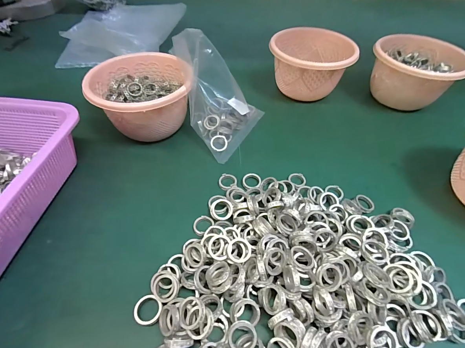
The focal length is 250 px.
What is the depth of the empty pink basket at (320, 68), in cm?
46.1
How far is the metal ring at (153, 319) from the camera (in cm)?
23.2
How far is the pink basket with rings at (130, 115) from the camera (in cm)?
38.4
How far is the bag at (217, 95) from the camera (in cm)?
36.5
